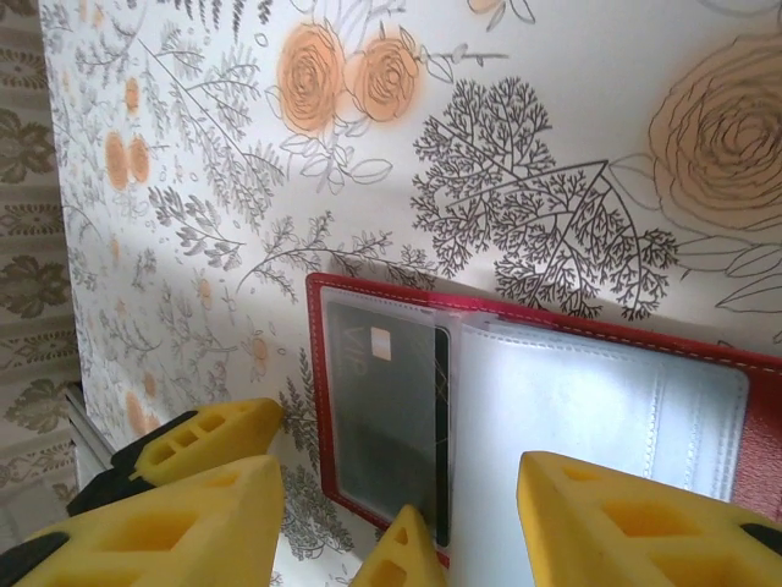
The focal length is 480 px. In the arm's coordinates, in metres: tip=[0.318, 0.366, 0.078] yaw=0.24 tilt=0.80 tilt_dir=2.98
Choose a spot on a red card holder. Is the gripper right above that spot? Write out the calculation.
Red card holder: at (759, 470)
Spot straight below the gripper: (534, 396)
Gap right in the image ≈ 0.051 m
Gap up in the image ≈ -0.006 m
Image right, in the arm's axes = (cos(yaw), sin(yaw)) = (cos(0.24), sin(0.24)) = (0.971, 0.238)
Image up, in the arm's axes = (-sin(yaw), cos(yaw)) = (-0.238, 0.971)
Move = gap right × image right + gap up × image up = 0.051 × (0.971, 0.238) + (-0.006) × (-0.238, 0.971) = (0.051, 0.006) m
Target = tip + move = (0.318, 0.366) + (0.051, 0.006) = (0.369, 0.372) m
Length of the move = √(0.051² + 0.006²) = 0.051 m
Lined up (within 0.02 m)? 0.051 ≥ 0.02, so no
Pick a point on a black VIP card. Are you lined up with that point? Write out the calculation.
Black VIP card: at (386, 360)
Spot straight below the gripper: (534, 396)
Gap right in the image ≈ -0.056 m
Gap up in the image ≈ 0.000 m
Image right, in the arm's axes = (cos(yaw), sin(yaw)) = (cos(0.24), sin(0.24)) = (0.971, 0.238)
Image up, in the arm's axes = (-sin(yaw), cos(yaw)) = (-0.238, 0.971)
Move = gap right × image right + gap up × image up = -0.056 × (0.971, 0.238) + 0.000 × (-0.238, 0.971) = (-0.054, -0.013) m
Target = tip + move = (0.318, 0.366) + (-0.054, -0.013) = (0.264, 0.353) m
Length of the move = √((-0.054)² + (-0.013)²) = 0.056 m
Lined up (within 0.02 m)? 0.056 ≥ 0.02, so no
